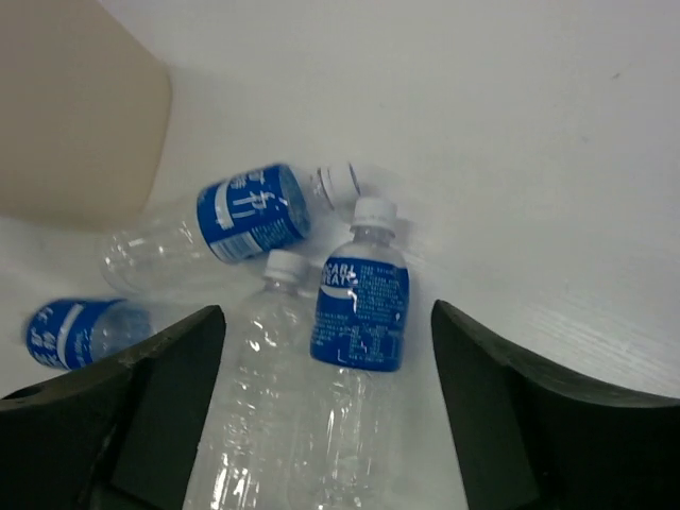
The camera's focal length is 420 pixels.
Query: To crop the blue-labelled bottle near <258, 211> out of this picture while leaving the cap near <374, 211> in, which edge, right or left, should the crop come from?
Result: left
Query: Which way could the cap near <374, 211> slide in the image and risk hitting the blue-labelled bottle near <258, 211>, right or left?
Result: left
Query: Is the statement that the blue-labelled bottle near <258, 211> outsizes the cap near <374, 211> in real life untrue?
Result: no
